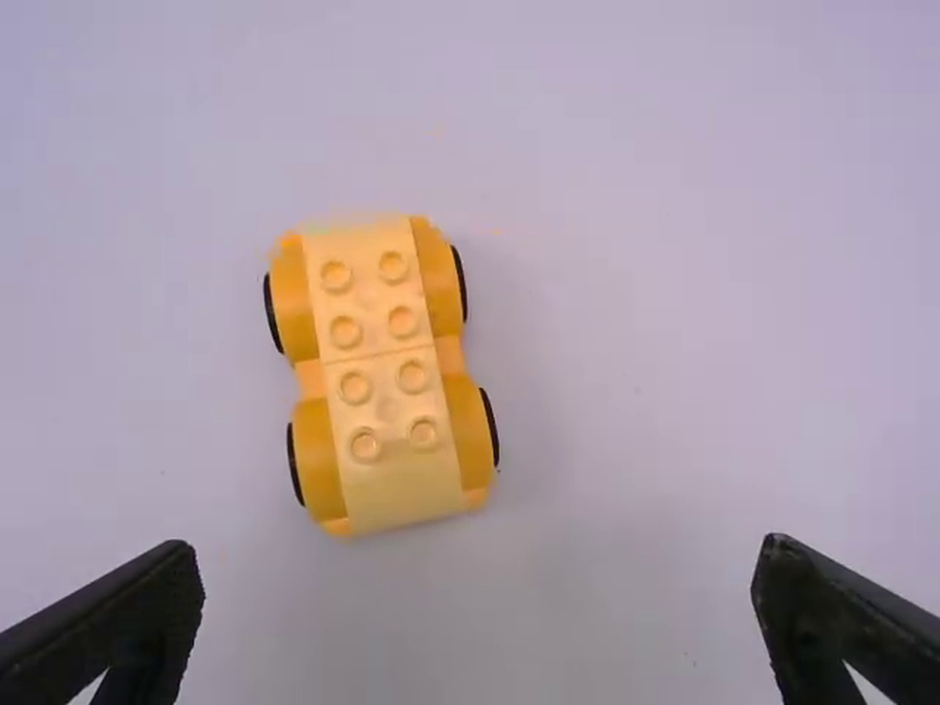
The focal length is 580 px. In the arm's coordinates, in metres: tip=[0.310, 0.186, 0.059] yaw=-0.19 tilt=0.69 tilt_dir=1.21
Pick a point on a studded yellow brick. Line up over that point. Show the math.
Studded yellow brick: pixel (392, 441)
Going straight down, the gripper lands at: (435, 532)
Error right in the picture: about -0.014 m
Error up in the picture: about 0.026 m
Picture right, in the arm's axes = (cos(yaw), sin(yaw)) = (cos(-0.19), sin(-0.19)) = (0.982, -0.189)
Picture up, in the arm's axes = (-sin(yaw), cos(yaw)) = (0.189, 0.982)
Move = error right * picture right + error up * picture up = -0.014 * (0.982, -0.189) + 0.026 * (0.189, 0.982) = (-0.009, 0.028) m
Target = tip + move = (0.310, 0.186) + (-0.009, 0.028) = (0.301, 0.214) m
Length of the move = sqrt((-0.009)^2 + 0.028^2) = 0.029 m
Lined up before the move (within 0.02 m)? 0.029 >= 0.02, so no
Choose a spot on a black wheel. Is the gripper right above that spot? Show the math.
Black wheel: pixel (269, 301)
Going straight down, the gripper lands at: (435, 532)
Error right in the picture: about -0.052 m
Error up in the picture: about 0.067 m
Picture right, in the arm's axes = (cos(yaw), sin(yaw)) = (cos(-0.19), sin(-0.19)) = (0.982, -0.189)
Picture up, in the arm's axes = (-sin(yaw), cos(yaw)) = (0.189, 0.982)
Move = error right * picture right + error up * picture up = -0.052 * (0.982, -0.189) + 0.067 * (0.189, 0.982) = (-0.038, 0.076) m
Target = tip + move = (0.310, 0.186) + (-0.038, 0.076) = (0.272, 0.262) m
Length of the move = sqrt((-0.038)^2 + 0.076^2) = 0.085 m
Lined up (within 0.02 m)? 0.085 >= 0.02, so no
